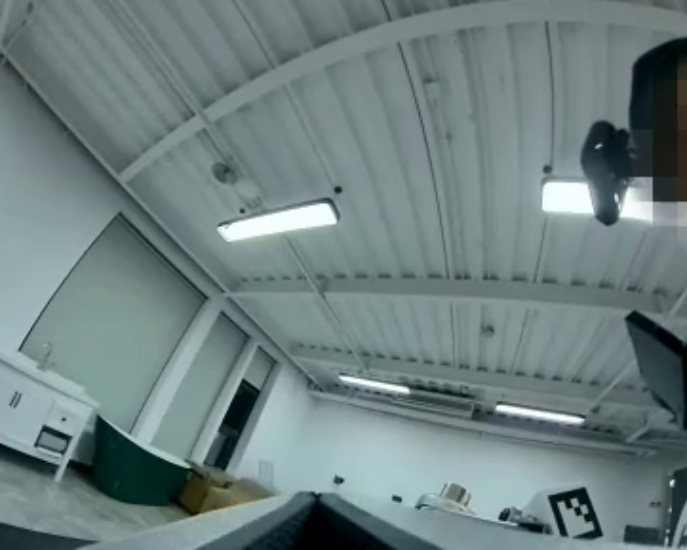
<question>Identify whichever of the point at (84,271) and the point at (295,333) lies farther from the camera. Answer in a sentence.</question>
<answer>It's the point at (295,333).</answer>
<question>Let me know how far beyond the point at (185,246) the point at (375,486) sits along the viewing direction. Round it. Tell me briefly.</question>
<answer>105 centimetres farther.</answer>
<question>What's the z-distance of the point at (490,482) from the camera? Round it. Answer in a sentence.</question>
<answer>I'd estimate 373 centimetres.</answer>
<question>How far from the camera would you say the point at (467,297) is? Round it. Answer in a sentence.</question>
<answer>I'd estimate 248 centimetres.</answer>
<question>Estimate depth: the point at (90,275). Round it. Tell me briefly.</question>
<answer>About 239 centimetres.</answer>
